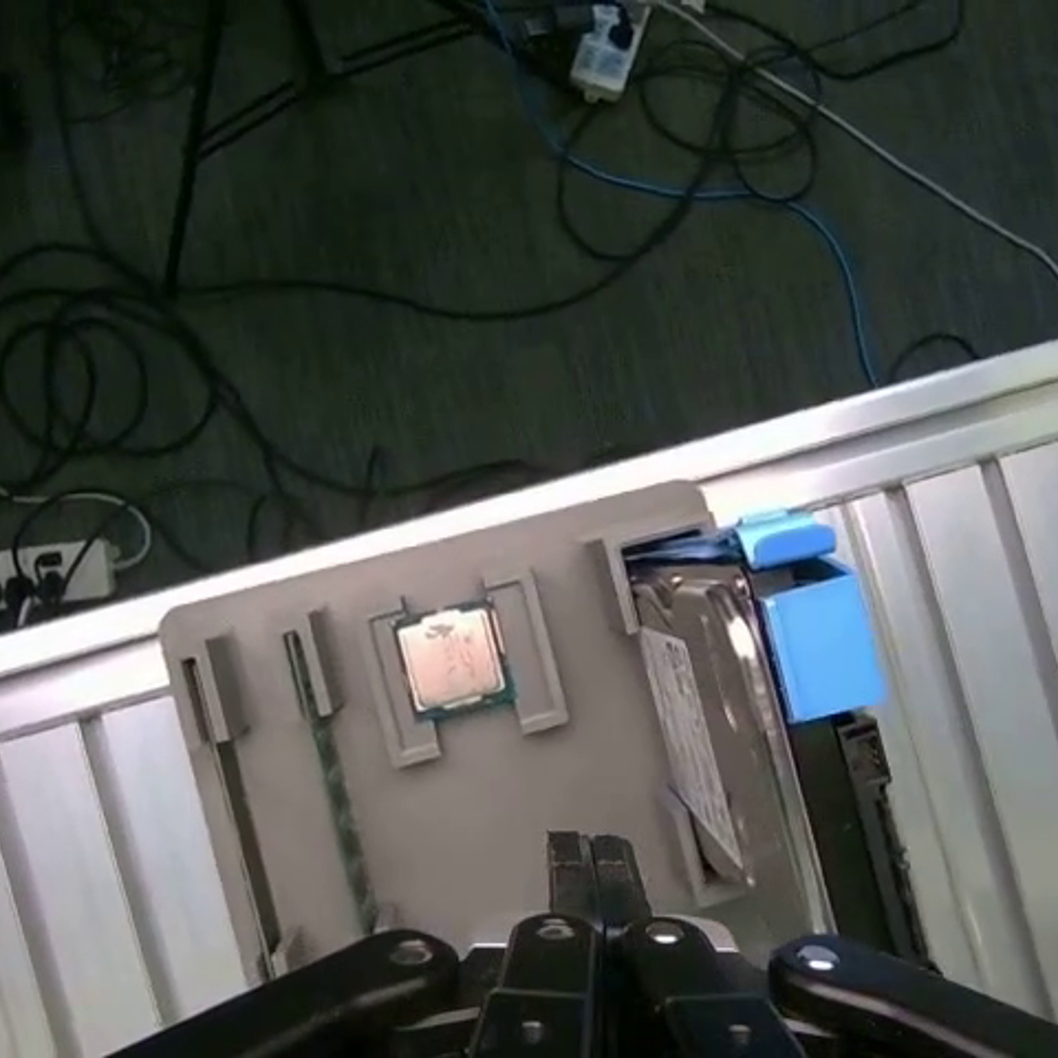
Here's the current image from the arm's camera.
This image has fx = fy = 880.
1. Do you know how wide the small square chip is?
3.4 centimetres
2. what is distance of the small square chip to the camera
30.7 centimetres
